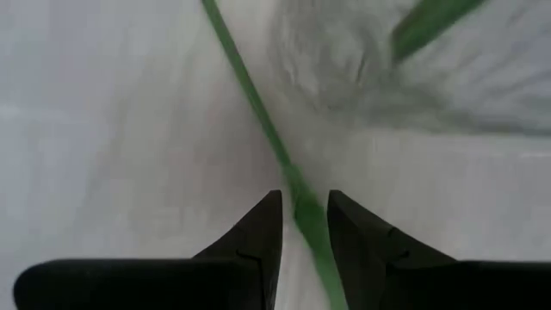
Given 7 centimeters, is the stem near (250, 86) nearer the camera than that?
no

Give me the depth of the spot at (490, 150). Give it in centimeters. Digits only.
13.1

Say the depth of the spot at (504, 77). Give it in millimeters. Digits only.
129

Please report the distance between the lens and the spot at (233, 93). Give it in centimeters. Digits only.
11.4

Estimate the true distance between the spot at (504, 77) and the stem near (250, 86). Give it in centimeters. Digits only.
11.9

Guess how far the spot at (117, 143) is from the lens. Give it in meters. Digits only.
0.110

